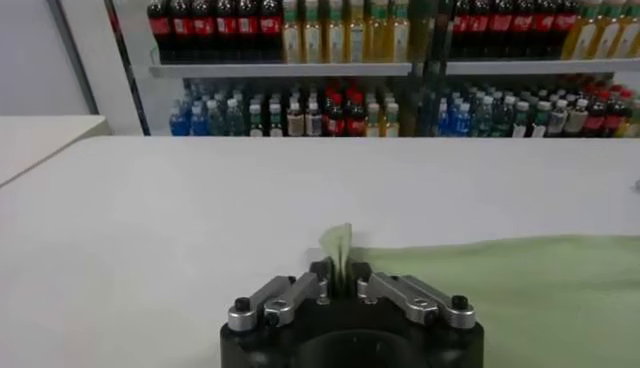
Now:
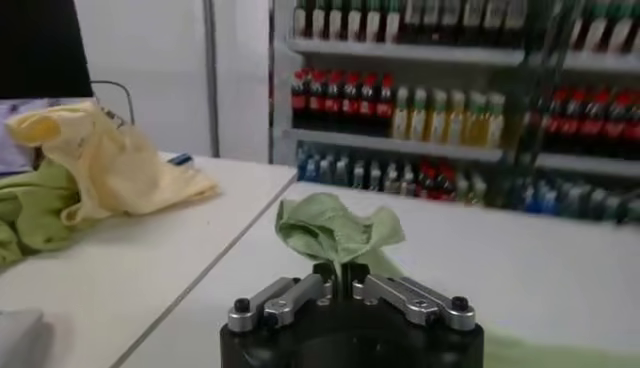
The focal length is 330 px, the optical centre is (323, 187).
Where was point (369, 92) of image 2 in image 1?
[247, 4]
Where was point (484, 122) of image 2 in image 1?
[388, 29]
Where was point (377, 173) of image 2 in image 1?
[277, 107]
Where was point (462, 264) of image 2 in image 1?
[293, 245]
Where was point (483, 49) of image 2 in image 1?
out of view
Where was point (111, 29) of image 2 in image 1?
out of view
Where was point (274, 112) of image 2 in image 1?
[126, 45]
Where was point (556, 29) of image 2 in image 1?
out of view
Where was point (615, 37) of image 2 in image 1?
out of view
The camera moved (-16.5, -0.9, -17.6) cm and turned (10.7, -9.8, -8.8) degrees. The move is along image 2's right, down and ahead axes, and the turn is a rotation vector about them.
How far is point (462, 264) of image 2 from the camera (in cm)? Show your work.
Match in image 1: (293, 245)
Lens distortion: small
Corrected for the turn = (293, 245) rotated by (-10.7, 9.8, 8.8) degrees = (336, 310)
Parallax in x = 336 - 462 = -126 px
Pixels from centre = 336 - 323 = 13 px
Depth = (focal length × move right - pixels from centre × move ahead) / parallax = (330 × (-16.5) - 13 × (-17.6)) / (-126) = (-5445 - (-228.8)) / (-126) = -5216.2 / (-126) = 41.4 cm
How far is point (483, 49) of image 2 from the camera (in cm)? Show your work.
Match in image 1: out of view, so can't triangulate
Estimated depth ≈ 122.2 cm
